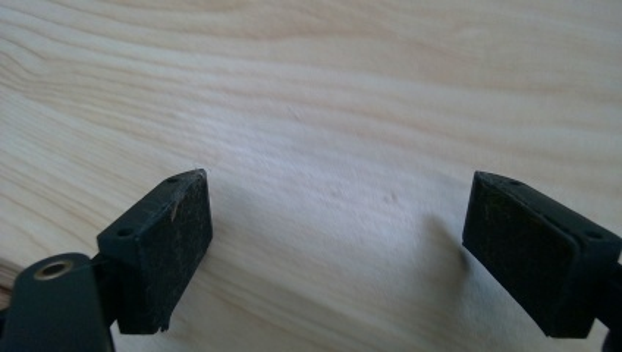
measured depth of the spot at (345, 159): 4.5 inches
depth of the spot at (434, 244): 4.0 inches
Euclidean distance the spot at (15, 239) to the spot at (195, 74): 3.2 inches
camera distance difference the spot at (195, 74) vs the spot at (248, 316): 1.5 inches
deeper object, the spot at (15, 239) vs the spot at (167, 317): the spot at (15, 239)
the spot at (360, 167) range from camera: 4.5 inches
